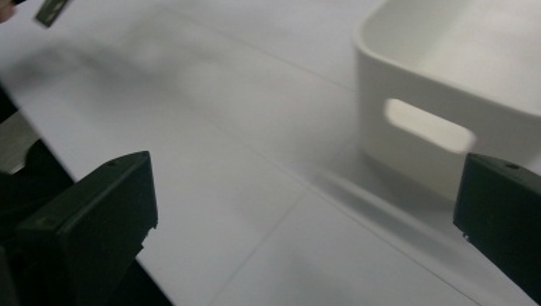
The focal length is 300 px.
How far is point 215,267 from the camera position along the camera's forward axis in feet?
0.63

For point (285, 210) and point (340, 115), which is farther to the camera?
point (340, 115)

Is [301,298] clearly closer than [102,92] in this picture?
Yes

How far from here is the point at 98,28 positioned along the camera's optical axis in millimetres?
395

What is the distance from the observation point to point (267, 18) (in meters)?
0.33

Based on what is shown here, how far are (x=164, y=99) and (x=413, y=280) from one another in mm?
250

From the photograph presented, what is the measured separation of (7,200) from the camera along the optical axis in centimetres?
25.5

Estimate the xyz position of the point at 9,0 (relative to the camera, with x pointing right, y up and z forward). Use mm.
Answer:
(-247, 145, 288)

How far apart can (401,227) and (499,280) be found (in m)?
0.05

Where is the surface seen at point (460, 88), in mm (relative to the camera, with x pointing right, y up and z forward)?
(73, 25, 114)

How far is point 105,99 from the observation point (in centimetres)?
31.0

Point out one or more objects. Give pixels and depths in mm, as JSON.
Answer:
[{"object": "case", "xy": [59, 0], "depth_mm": 222}, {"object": "white bin", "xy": [470, 77], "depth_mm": 232}]

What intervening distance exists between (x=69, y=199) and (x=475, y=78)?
0.27 m

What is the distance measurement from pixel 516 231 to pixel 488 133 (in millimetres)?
63

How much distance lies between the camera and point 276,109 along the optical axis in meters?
0.26

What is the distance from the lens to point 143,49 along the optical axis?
0.35 m

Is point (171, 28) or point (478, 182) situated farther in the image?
point (171, 28)

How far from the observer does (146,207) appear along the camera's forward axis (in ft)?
0.28
